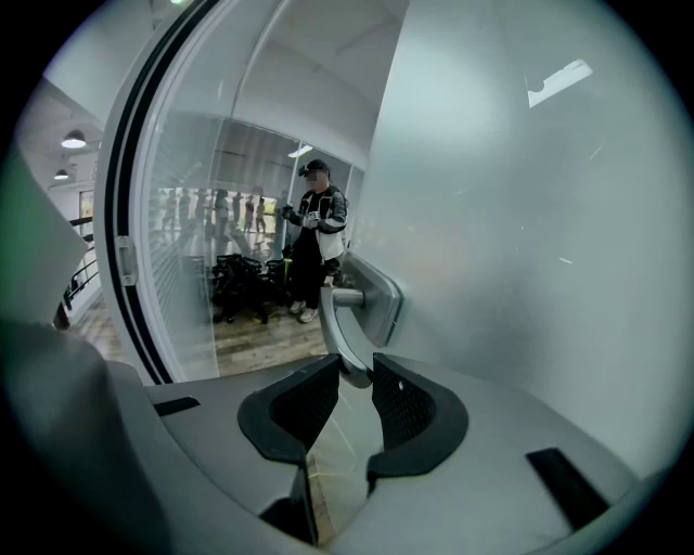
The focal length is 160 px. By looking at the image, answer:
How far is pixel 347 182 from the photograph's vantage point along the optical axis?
3076mm

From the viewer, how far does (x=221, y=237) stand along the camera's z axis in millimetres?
2090

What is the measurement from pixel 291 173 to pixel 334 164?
864 mm

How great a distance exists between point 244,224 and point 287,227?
749mm

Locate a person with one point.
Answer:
(313, 239)

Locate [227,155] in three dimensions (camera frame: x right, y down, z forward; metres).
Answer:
(-1.793, -1.736, 1.737)

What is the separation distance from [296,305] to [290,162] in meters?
2.366

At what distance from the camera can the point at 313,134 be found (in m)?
2.328

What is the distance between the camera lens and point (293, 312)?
74.63 inches

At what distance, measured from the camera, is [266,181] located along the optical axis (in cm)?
229.0

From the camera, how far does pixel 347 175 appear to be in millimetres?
3009

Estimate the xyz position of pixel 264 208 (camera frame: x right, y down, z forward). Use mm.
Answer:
(-1430, -1093, 2434)

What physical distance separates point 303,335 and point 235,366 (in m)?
0.695

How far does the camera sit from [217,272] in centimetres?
174.8

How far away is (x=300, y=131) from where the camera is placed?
220.0cm
